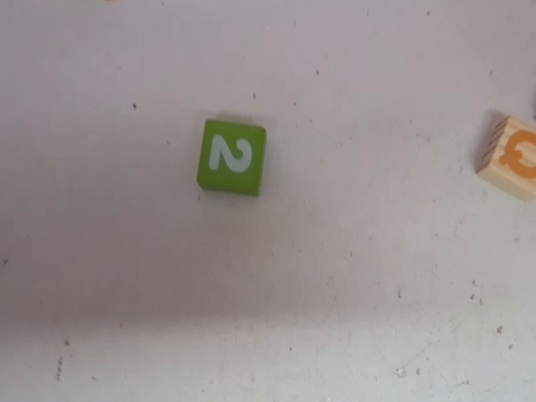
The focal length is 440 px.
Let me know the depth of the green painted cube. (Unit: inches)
~8.3in.
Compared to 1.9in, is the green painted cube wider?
No.
